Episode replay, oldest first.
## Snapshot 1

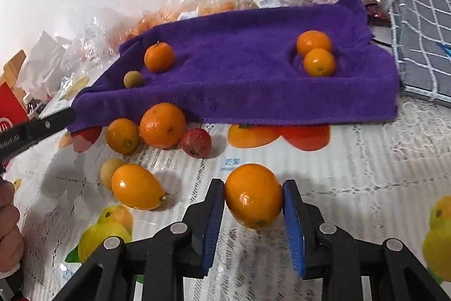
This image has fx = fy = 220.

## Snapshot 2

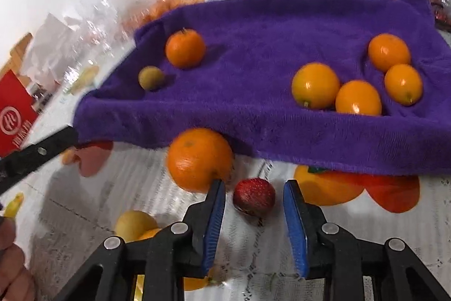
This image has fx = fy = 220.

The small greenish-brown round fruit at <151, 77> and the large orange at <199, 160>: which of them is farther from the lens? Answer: the small greenish-brown round fruit
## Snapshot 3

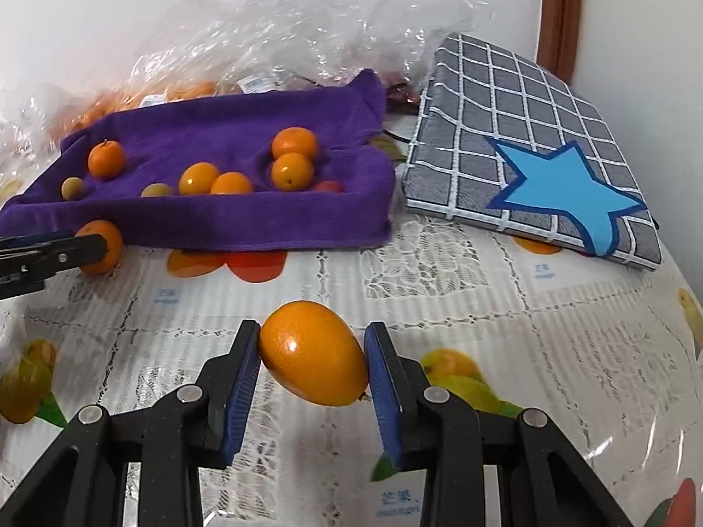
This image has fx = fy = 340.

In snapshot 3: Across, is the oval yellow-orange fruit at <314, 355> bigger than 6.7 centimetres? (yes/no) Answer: no
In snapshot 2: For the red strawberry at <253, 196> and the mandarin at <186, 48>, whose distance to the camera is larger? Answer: the mandarin
